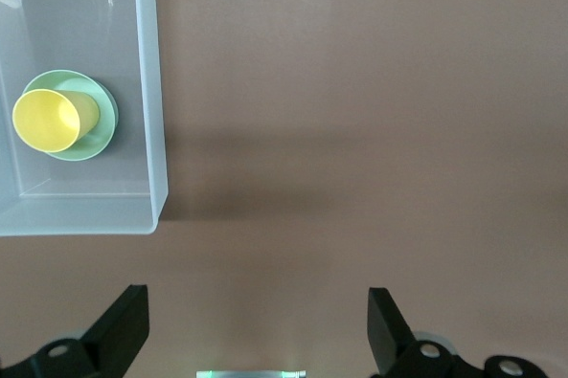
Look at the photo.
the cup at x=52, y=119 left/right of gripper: Left
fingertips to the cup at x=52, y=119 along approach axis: 298 mm
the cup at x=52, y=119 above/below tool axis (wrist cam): Up: 78 mm
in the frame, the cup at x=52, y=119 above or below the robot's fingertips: Above
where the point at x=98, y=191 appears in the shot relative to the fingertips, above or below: Above
